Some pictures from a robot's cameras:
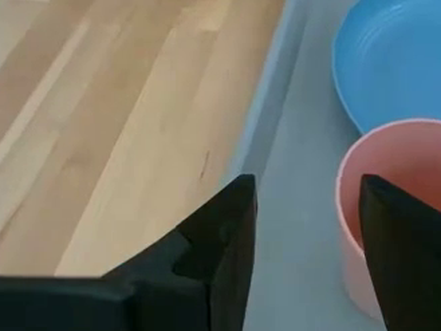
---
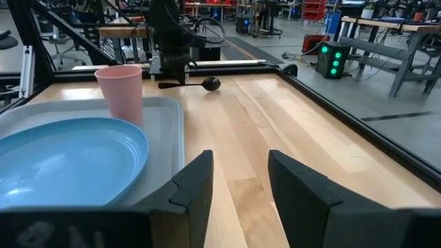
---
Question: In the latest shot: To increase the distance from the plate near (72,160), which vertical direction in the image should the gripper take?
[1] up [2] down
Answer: 1

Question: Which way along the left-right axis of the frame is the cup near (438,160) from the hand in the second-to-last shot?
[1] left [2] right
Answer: 2

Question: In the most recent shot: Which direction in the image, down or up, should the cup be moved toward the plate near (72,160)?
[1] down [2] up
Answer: 1

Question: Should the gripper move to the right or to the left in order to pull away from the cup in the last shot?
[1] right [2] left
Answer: 1

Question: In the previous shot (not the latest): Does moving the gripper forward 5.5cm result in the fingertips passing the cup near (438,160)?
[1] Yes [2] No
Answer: 2

